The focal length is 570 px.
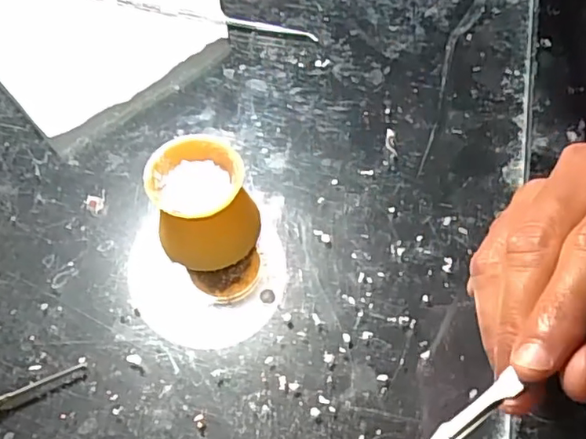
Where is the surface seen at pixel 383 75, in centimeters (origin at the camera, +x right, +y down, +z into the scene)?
(5.5, -8.7, 35.2)

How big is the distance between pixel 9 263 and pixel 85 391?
8.3 cm

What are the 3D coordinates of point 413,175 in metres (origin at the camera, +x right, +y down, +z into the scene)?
(0.066, -0.024, 0.313)

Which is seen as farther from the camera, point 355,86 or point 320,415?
point 355,86

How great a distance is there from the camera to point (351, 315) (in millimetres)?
271

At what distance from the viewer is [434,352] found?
0.260m

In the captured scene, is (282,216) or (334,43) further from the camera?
(334,43)

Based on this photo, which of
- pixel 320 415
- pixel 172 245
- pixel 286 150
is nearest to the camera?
pixel 320 415

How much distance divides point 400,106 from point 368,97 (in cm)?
2.0

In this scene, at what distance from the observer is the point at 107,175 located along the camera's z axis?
1.049 feet

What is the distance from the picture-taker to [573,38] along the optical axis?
0.359 meters

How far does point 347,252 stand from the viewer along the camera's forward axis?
29.0 centimetres

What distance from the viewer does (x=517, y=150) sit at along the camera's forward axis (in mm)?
320

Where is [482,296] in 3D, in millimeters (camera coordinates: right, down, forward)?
(68, 28, 203)

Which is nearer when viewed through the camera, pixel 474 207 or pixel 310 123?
pixel 474 207

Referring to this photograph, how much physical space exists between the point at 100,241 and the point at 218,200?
0.078 meters

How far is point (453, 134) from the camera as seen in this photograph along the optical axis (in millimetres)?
328

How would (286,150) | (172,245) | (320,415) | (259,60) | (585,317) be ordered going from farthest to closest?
(259,60), (286,150), (172,245), (320,415), (585,317)

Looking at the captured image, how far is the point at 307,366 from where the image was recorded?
259mm

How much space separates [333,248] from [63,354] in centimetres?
13.8

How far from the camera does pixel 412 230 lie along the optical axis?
29.6cm

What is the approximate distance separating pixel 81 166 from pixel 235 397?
15.8cm

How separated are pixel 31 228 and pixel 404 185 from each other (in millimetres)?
197
